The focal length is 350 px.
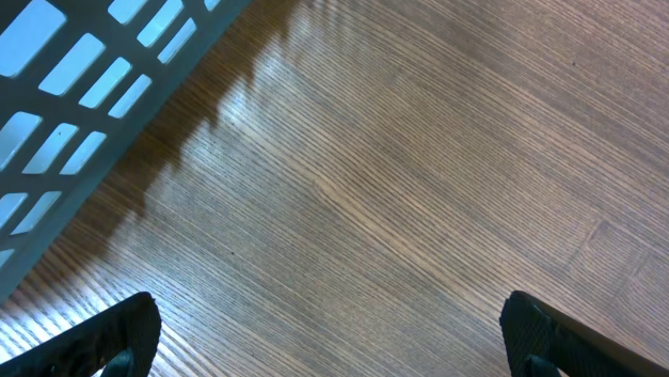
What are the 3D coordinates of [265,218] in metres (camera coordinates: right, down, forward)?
(-0.045, 0.019, 0.222)

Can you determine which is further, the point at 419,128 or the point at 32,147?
the point at 419,128

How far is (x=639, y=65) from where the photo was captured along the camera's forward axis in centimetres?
23.2

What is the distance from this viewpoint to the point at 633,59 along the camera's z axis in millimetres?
233

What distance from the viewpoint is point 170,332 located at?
216 millimetres

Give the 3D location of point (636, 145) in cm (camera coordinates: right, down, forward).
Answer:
(20.0, -2.8, 22.8)

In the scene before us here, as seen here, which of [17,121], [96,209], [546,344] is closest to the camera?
[546,344]

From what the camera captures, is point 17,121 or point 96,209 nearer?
point 17,121

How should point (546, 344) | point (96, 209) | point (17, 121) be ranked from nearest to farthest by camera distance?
point (546, 344) → point (17, 121) → point (96, 209)

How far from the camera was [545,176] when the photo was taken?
22.6 centimetres

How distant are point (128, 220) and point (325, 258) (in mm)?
129

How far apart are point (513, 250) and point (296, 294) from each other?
0.14 metres

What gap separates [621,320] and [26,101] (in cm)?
32.8

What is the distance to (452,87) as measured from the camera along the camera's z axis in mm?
230

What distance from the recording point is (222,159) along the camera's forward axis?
22.5 centimetres

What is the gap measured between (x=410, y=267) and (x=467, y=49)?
0.15m

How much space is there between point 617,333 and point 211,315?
25.8 centimetres

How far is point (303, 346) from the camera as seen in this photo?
216mm

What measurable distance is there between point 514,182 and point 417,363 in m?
0.13

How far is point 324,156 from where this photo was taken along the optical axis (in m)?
0.23

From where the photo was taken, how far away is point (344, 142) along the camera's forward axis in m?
0.23

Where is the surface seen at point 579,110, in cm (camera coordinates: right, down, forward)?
(16.4, -5.2, 23.0)

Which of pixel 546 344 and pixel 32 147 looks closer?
pixel 546 344
